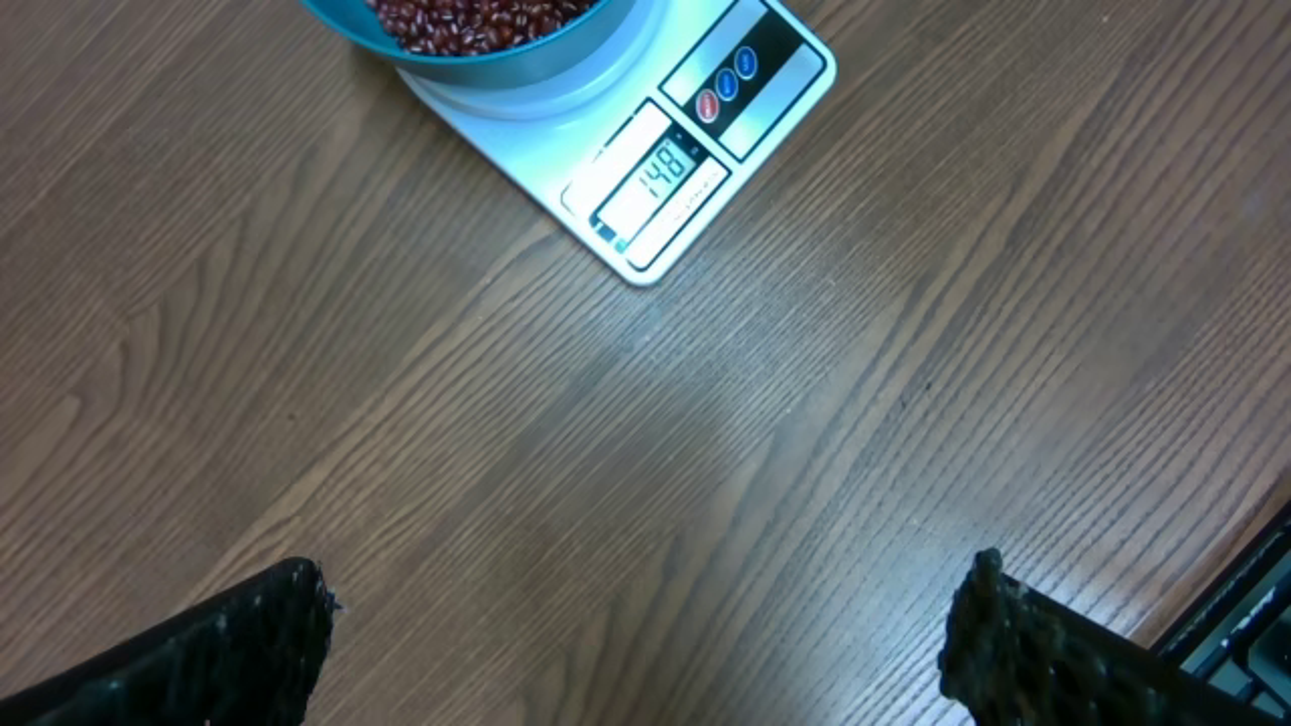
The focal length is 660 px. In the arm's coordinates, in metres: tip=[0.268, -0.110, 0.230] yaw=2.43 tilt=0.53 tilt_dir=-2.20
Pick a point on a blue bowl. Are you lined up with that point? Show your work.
Blue bowl: pixel (531, 69)
Going straight down, the gripper lands at: (668, 463)
Gap right in the image ≈ -0.058 m
Gap up in the image ≈ 0.171 m
Image right, in the arm's axes = (cos(yaw), sin(yaw)) = (cos(2.43), sin(2.43)) = (-0.757, 0.653)
Image up, in the arm's axes = (-sin(yaw), cos(yaw)) = (-0.653, -0.757)
Move = gap right · image right + gap up · image up = -0.058 · (-0.757, 0.653) + 0.171 · (-0.653, -0.757) = (-0.068, -0.167) m
New position = tip + move = (0.268, -0.110) + (-0.068, -0.167) = (0.200, -0.277) m
Length of the move = √((-0.068)² + (-0.167)²) = 0.180 m
Lined up (within 0.02 m)? 0.180 ≥ 0.02, so no
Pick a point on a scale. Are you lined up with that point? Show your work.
Scale: pixel (634, 140)
Going straight down, the gripper lands at: (668, 463)
Gap right in the image ≈ -0.018 m
Gap up in the image ≈ 0.159 m
Image right, in the arm's axes = (cos(yaw), sin(yaw)) = (cos(2.43), sin(2.43)) = (-0.757, 0.653)
Image up, in the arm's axes = (-sin(yaw), cos(yaw)) = (-0.653, -0.757)
Move = gap right · image right + gap up · image up = -0.018 · (-0.757, 0.653) + 0.159 · (-0.653, -0.757) = (-0.090, -0.132) m
New position = tip + move = (0.268, -0.110) + (-0.090, -0.132) = (0.178, -0.242) m
Length of the move = √((-0.090)² + (-0.132)²) = 0.160 m
Lined up (within 0.02 m)? 0.160 ≥ 0.02, so no
